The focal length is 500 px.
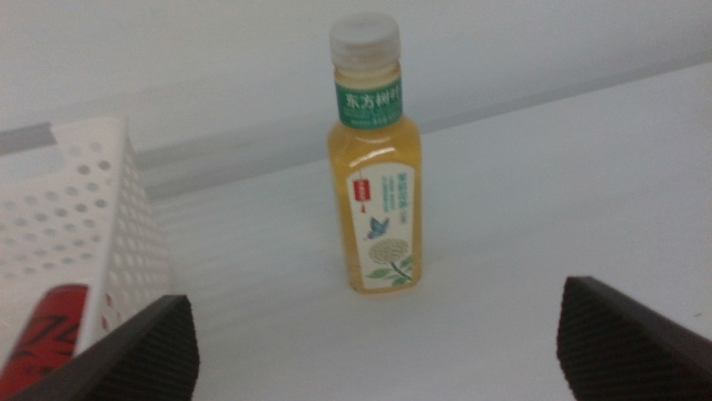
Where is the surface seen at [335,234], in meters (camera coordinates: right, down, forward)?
(-0.023, 0.029, 0.454)

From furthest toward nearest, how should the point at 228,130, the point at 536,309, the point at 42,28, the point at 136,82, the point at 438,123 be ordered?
the point at 438,123 → the point at 228,130 → the point at 136,82 → the point at 42,28 → the point at 536,309

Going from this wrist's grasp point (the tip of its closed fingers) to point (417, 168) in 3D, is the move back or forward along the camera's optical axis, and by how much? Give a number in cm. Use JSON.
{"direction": "forward", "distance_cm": 20.3}

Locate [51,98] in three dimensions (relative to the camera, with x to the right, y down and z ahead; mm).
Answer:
(-290, -98, 474)

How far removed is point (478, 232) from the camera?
436mm

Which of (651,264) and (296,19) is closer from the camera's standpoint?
(651,264)

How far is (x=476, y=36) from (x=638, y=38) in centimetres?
21.1

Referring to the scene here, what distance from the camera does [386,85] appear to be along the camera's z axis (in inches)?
11.37

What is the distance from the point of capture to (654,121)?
21.19 inches

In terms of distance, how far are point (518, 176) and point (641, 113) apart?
7.10 inches

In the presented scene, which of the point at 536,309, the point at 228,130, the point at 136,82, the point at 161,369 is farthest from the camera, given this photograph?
the point at 228,130

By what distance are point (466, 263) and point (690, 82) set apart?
39.3 centimetres

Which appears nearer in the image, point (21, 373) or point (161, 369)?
point (161, 369)

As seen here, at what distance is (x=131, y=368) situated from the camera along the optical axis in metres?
0.09

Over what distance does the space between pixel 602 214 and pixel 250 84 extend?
0.36 m

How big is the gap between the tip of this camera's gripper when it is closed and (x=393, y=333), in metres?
0.26

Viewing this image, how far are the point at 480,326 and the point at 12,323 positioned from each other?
36.6 centimetres

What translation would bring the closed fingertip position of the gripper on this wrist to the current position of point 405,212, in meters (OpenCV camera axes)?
(0.026, -0.022, 0.220)

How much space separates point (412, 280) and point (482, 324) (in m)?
0.06

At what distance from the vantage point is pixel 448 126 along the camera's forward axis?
2.017ft

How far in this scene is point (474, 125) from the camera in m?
0.57

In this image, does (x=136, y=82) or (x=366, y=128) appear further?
(x=136, y=82)

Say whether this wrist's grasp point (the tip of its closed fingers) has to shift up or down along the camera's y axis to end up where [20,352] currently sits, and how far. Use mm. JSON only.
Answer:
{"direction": "down", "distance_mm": 55}

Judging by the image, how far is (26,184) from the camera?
37.4cm

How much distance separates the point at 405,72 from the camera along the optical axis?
0.56m

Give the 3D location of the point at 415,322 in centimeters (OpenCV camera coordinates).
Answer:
(4.1, 8.9, 37.4)

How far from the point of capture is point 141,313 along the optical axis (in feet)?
0.34
